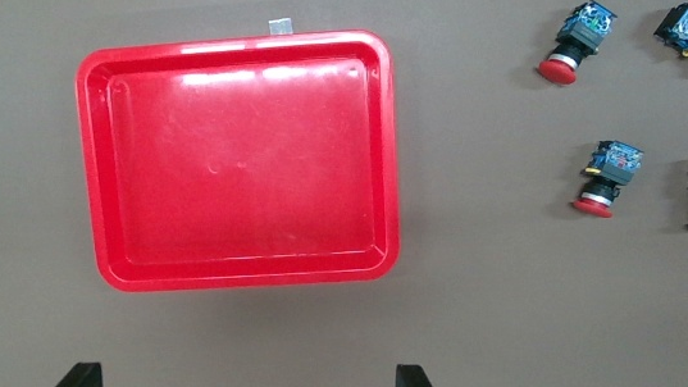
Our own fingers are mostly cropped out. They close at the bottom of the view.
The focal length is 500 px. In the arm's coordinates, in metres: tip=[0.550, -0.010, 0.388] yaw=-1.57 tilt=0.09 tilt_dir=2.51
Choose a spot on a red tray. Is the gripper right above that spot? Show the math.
Red tray: pixel (242, 162)
Where the gripper would land: (292, 185)
Error right in the image ≈ -0.055 m
Error up in the image ≈ 0.027 m
Image right, in the arm's axes = (cos(yaw), sin(yaw)) = (cos(-1.57), sin(-1.57)) = (0.001, -1.000)
Image up, in the arm's axes = (-sin(yaw), cos(yaw)) = (1.000, 0.001)
Move = error right · image right + error up · image up = -0.055 · (0.001, -1.000) + 0.027 · (1.000, 0.001) = (0.027, 0.055) m
Target = tip + move = (0.550, -0.010) + (0.027, 0.055) = (0.577, 0.045) m
Distance to move = √(0.027² + 0.055²) = 0.061 m
Lined up (within 0.02 m)? 0.061 ≥ 0.02, so no
